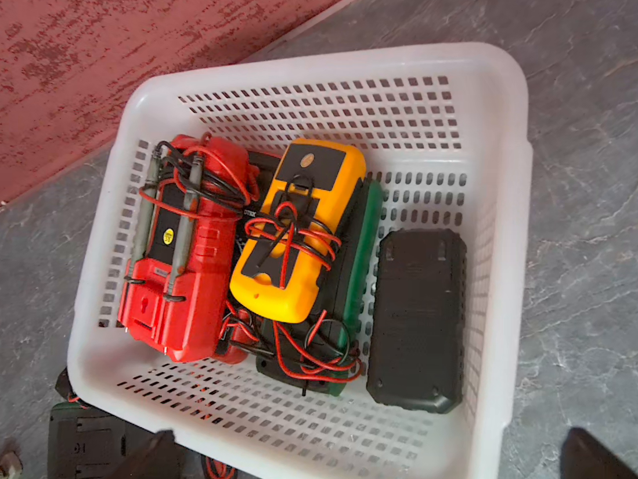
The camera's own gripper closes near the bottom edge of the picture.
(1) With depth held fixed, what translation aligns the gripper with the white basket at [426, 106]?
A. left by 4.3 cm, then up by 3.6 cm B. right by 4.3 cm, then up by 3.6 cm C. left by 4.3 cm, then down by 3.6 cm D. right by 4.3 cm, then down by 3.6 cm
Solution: B
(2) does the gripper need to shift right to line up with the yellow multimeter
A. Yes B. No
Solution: B
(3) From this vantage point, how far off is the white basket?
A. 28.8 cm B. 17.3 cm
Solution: A
